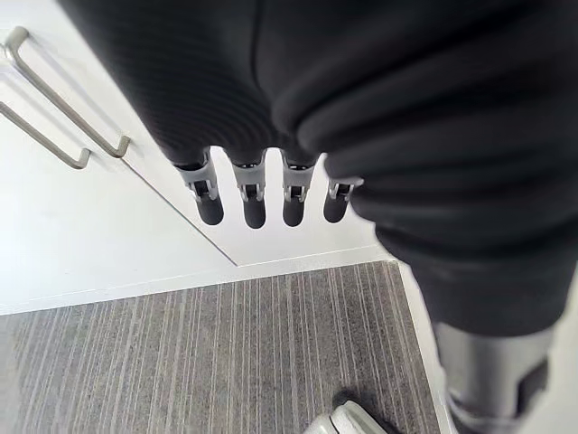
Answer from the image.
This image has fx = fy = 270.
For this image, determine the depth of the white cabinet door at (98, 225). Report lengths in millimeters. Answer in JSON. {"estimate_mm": 510}
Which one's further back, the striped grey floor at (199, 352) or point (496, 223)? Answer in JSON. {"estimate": "striped grey floor at (199, 352)"}
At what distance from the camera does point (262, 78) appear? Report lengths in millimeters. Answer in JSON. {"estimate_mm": 61}
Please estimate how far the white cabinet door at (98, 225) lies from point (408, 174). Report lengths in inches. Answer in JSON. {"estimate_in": 23.5}
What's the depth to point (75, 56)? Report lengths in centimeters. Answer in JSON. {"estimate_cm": 26.5}
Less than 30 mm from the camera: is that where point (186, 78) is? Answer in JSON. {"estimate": false}
